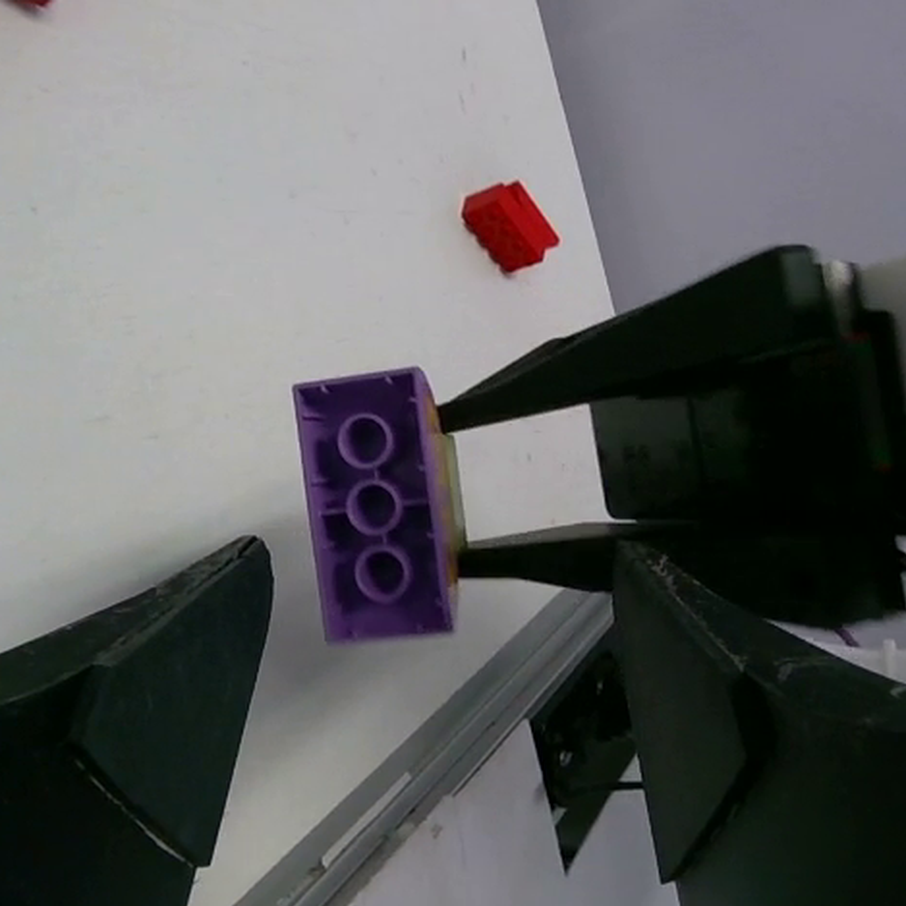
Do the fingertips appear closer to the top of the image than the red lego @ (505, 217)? no
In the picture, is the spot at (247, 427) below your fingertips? no
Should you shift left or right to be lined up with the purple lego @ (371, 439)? left
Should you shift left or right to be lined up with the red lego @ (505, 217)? right
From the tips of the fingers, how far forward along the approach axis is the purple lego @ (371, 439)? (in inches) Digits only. 1.7
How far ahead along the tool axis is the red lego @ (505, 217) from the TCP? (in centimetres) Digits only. 39.0
